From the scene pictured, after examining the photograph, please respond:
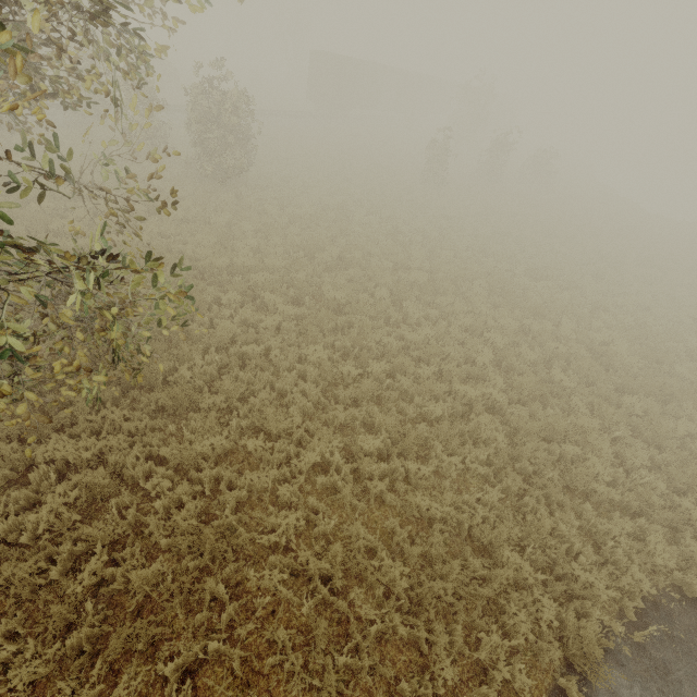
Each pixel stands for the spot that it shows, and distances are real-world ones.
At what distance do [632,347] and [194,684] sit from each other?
14.1 m

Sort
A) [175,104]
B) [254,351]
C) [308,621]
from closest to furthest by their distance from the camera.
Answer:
1. [308,621]
2. [254,351]
3. [175,104]

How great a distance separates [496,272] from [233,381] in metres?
11.4

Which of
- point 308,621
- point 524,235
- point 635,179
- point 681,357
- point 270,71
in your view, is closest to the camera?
point 308,621

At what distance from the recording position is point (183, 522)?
504cm

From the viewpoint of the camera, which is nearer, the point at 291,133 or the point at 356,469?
the point at 356,469

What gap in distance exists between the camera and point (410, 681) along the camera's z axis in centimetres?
459

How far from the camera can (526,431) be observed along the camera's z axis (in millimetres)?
7734

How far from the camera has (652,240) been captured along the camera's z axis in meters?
23.4

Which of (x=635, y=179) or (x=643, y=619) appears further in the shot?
(x=635, y=179)

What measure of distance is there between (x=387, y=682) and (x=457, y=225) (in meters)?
17.2

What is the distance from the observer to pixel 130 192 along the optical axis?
13.1 feet

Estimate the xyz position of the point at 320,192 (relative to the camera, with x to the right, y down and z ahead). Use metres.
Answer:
(-1.43, -8.04, 17.94)

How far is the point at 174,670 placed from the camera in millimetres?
4133

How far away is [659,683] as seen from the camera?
513cm

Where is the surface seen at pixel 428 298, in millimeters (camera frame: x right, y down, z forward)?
(2711, -1678, 11805)

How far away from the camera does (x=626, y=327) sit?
514 inches

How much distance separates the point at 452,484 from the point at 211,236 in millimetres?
10449

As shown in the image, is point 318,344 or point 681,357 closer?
point 318,344

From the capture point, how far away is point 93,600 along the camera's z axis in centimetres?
461

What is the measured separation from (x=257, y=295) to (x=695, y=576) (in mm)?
11073
